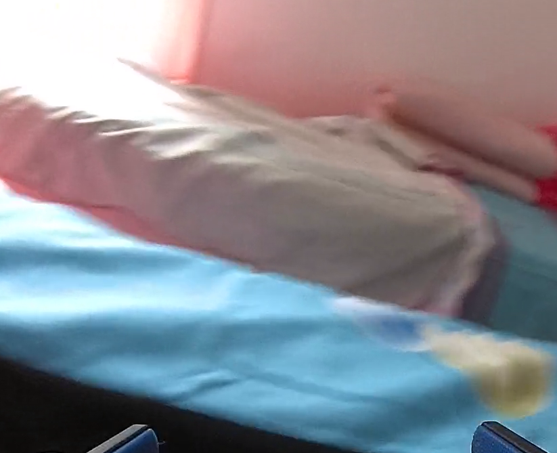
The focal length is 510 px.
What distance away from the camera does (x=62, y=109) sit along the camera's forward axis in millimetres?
810

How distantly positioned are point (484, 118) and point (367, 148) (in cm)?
33.0

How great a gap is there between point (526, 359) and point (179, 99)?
891 millimetres

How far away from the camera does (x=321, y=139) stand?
1014mm

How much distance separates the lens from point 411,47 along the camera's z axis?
52.00 inches

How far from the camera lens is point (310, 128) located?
1.072 meters

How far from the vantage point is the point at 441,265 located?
2.644 feet

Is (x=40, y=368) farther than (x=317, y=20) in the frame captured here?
No

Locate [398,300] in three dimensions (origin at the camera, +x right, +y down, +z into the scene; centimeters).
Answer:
(20.0, 12.2, 81.7)

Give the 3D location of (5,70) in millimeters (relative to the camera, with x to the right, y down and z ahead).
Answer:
(-554, -337, 890)

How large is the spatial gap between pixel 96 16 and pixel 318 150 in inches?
47.78

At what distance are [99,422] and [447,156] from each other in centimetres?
104.8

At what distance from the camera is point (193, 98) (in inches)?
44.05

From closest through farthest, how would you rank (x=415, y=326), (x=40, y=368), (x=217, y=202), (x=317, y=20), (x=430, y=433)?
(x=40, y=368) < (x=430, y=433) < (x=415, y=326) < (x=217, y=202) < (x=317, y=20)

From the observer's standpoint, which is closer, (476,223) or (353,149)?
(476,223)

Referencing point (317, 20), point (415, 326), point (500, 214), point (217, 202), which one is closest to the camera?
point (415, 326)

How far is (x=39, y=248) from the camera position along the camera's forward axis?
0.348m

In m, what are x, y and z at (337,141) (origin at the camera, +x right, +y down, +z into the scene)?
(0.119, -0.176, 1.027)

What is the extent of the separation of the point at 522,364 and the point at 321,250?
1.492ft

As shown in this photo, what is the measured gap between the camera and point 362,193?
82.0cm

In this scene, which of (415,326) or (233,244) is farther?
(233,244)

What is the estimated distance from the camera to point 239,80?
4.637 feet

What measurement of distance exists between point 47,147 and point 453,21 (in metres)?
1.091
